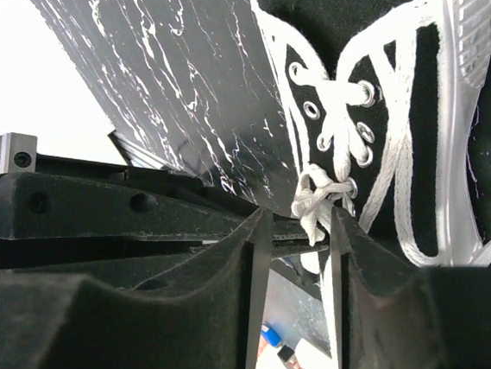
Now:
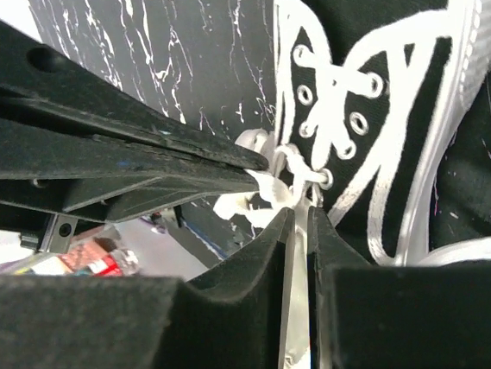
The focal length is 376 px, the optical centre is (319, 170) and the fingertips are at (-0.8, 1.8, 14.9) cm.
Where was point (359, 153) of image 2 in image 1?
[375, 159]
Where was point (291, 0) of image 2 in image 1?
[271, 21]
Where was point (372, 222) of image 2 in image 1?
[401, 229]
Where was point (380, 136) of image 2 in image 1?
[386, 143]
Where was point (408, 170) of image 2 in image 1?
[426, 170]
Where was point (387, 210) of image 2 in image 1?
[413, 215]
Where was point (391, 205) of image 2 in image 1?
[416, 209]
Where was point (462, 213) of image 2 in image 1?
out of view
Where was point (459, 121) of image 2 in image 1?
[475, 100]
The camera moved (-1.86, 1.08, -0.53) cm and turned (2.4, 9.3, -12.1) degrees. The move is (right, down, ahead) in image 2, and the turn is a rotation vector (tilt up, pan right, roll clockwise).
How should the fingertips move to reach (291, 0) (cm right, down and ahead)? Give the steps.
Same point in image 1: (271, 21)
Lens distortion: small
With the camera's turn undone = (271, 21) rotated by (-2.4, -9.3, 12.1) degrees = (240, 22)
Shift in x = 240 - 291 = -51 px
Pixels from centre = 240 - 319 = -79 px
Depth = (focal length * move right - pixels from centre * move ahead) / shift = (376 * (-1.86) - (-79) * (-0.53)) / (-51) = (-699.36 - 41.87) / (-51) = -741.23 / (-51) = 14.5 cm
Right of the camera = (x - centre x) * depth / focal length = (291 - 319) * 14.5 / 376 = -1.1 cm
Down from the camera = (y - centre y) * depth / focal length = (0 - 170) * 14.5 / 376 = -6.6 cm
Offset = (right, down, depth) - fingertips = (-1.1, -6.6, 14.5) - (-0.8, 1.8, 14.9) = (-0.3, -8.4, -0.4) cm
Is that point where the fingertips would close? no
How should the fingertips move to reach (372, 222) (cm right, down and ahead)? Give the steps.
Same point in image 1: (401, 229)
Lens distortion: small
With the camera's turn undone = (401, 229) rotated by (-2.4, -9.3, 12.1) degrees = (324, 253)
Shift in x = 324 - 372 = -48 px
Pixels from centre = 324 - 319 = 5 px
Depth = (focal length * move right - pixels from centre * move ahead) / shift = (376 * (-1.86) - 5 * (-0.53)) / (-48) = (-699.36 - (-2.65)) / (-48) = -696.71 / (-48) = 14.5 cm
Right of the camera = (x - centre x) * depth / focal length = (372 - 319) * 14.5 / 376 = 2.0 cm
Down from the camera = (y - centre y) * depth / focal length = (222 - 170) * 14.5 / 376 = 2.0 cm
Offset = (right, down, depth) - fingertips = (2.0, 2.0, 14.5) - (-0.8, 1.8, 14.9) = (2.8, 0.2, -0.4) cm
Is that point where the fingertips would close? maybe
